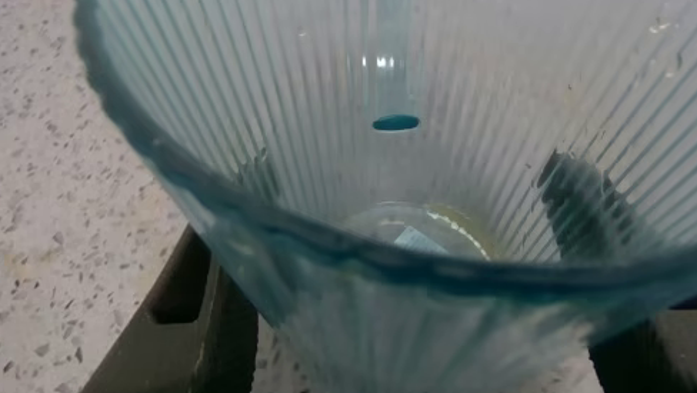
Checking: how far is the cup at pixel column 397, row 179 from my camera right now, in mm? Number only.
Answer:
146
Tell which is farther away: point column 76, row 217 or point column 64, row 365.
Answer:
point column 76, row 217
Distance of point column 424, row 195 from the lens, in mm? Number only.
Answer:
145
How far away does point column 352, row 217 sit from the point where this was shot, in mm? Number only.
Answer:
153
